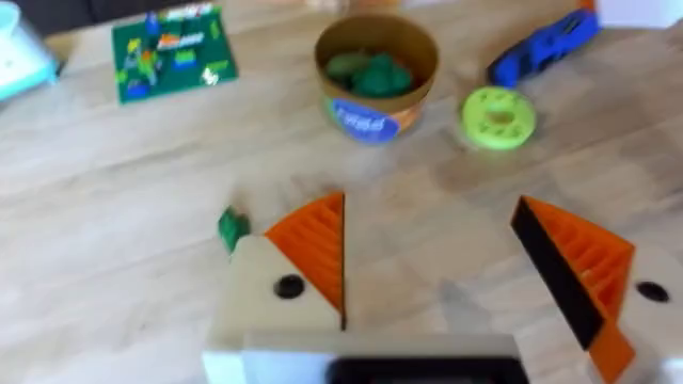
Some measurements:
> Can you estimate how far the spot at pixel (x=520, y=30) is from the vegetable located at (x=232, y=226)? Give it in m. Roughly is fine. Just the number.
0.52
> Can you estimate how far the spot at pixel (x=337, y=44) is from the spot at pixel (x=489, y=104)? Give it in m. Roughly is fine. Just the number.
0.21
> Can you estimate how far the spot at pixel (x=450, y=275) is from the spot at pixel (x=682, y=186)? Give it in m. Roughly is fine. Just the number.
0.31
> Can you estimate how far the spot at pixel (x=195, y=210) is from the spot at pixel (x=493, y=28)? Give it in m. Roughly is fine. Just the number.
0.52
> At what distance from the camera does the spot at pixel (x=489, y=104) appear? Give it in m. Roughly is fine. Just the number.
0.50
